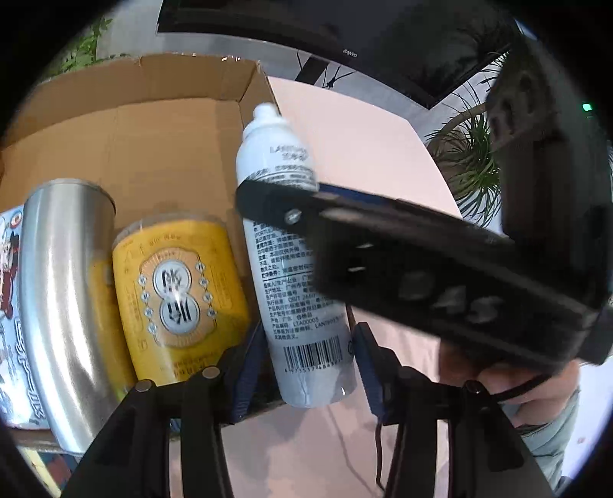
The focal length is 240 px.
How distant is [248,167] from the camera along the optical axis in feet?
0.426

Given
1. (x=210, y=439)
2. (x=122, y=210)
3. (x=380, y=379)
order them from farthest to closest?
(x=122, y=210) → (x=380, y=379) → (x=210, y=439)

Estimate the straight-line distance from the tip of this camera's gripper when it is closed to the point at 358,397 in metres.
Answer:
0.166

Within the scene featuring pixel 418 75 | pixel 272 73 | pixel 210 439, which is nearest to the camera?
pixel 210 439

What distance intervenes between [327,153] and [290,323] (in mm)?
303

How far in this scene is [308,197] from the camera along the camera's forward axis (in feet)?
0.285

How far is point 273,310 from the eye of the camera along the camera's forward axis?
0.346 ft

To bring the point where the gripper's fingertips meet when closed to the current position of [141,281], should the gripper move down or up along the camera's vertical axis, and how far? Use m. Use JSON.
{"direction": "up", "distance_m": 0.026}

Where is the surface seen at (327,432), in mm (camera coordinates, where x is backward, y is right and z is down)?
(-203, 20, 178)

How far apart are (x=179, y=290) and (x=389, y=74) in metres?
0.920

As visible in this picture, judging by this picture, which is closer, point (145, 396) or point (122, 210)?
point (145, 396)

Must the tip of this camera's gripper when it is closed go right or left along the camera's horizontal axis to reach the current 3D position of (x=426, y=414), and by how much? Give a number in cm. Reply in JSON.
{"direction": "right", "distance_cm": 3.4}

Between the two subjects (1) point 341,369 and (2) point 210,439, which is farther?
(1) point 341,369

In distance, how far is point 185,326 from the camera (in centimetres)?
9.9

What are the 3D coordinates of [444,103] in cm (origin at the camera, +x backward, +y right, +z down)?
(-90.4, 74.3, -87.8)

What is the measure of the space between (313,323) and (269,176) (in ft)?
0.267

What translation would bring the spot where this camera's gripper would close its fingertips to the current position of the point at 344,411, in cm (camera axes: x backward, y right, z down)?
(-8.8, 3.9, 12.7)

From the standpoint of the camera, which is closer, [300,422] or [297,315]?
[297,315]

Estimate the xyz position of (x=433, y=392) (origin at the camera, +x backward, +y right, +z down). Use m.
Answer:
(-0.062, 0.042, 0.043)

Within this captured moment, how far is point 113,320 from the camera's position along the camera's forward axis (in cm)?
9.8

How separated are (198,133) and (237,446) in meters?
0.330

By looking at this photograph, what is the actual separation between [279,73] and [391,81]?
0.432m

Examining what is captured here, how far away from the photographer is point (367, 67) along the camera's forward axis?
0.565 meters

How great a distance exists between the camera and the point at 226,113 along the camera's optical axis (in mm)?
247

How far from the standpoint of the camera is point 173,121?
0.689 feet

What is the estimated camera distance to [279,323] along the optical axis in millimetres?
104
